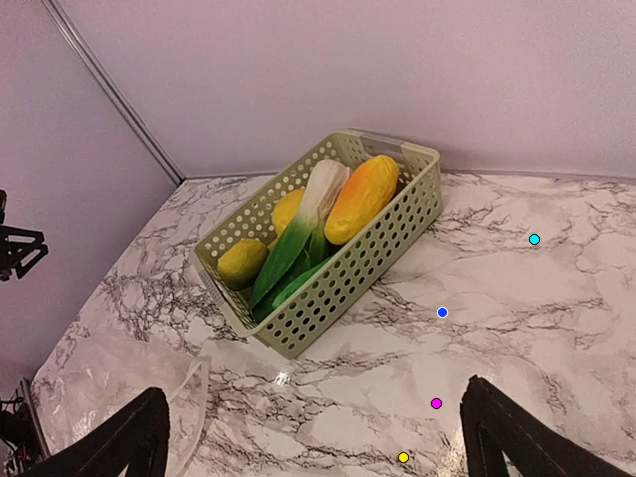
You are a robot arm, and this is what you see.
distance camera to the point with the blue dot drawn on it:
32.5 centimeters.
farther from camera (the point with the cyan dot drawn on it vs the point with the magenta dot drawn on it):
The point with the cyan dot drawn on it.
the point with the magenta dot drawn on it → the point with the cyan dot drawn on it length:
20.8 centimeters.
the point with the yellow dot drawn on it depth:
24.4 centimeters.
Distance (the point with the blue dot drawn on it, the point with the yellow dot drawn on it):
14.8 centimeters.
